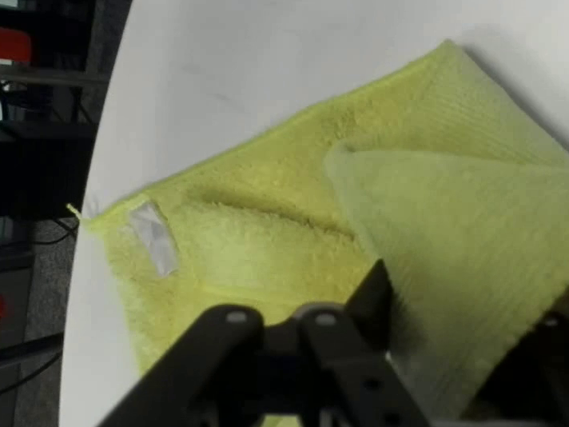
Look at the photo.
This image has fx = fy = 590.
Input: Measure the spot at pixel (326, 283) to the spot at pixel (34, 266), straight line.
A: 335.6 cm
B: 92.9 cm
C: 637.9 cm
D: 176.6 cm
Output: D: 176.6 cm
Input: in the picture how much farther away the spot at pixel (12, 305) is than the spot at pixel (298, 282)
A: 592.3 cm
B: 306.2 cm
C: 158.2 cm
Output: C: 158.2 cm
Input: Which is more close to camera, the spot at pixel (203, 205) or the spot at pixel (157, 387)?
A: the spot at pixel (203, 205)
B: the spot at pixel (157, 387)
Output: B: the spot at pixel (157, 387)
